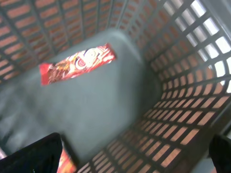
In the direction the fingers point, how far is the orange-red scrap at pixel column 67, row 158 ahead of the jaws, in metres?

0.138 metres.

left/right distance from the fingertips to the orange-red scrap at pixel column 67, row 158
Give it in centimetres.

Maybe 13.1 centimetres left.

